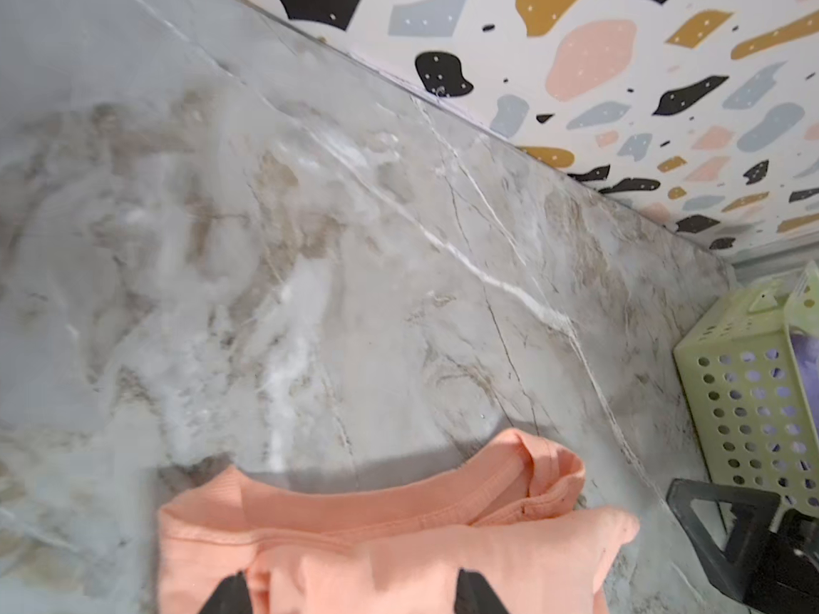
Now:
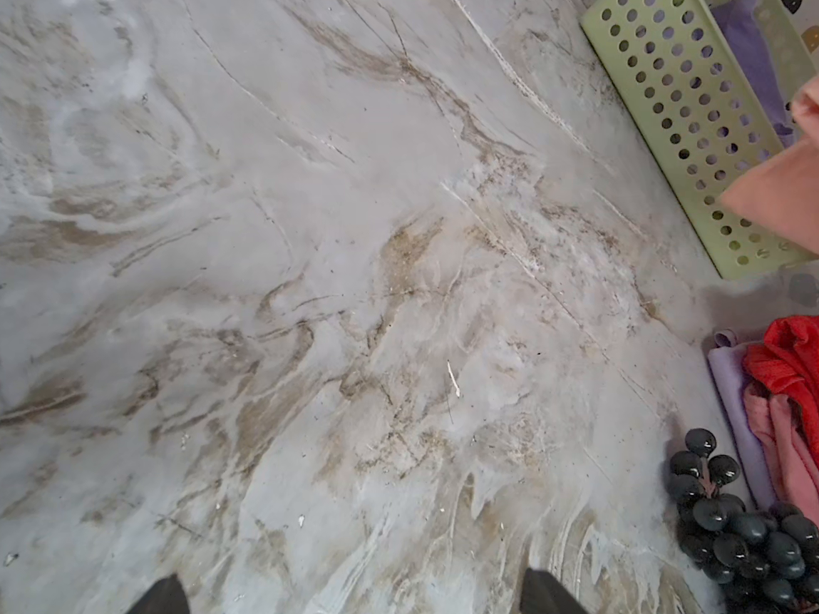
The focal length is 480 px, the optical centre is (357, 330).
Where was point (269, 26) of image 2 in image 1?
[428, 466]
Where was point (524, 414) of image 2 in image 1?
out of view
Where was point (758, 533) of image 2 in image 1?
out of view
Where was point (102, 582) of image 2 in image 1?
out of view
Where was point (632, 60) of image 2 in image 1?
[718, 411]
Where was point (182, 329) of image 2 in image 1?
out of view
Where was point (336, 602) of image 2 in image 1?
out of view
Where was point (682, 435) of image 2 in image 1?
out of view
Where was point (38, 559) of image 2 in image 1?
out of view
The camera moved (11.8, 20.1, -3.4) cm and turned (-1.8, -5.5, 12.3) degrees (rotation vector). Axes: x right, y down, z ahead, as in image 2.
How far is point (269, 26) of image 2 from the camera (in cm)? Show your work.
Same point in image 1: (428, 466)
Lens distortion: small, but non-square pixels can throw off triangulation
Depth by eye ~ 26.5 cm
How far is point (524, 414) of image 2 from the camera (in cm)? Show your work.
Same point in image 1: out of view, so can't triangulate
Depth by eye ~ 28.5 cm
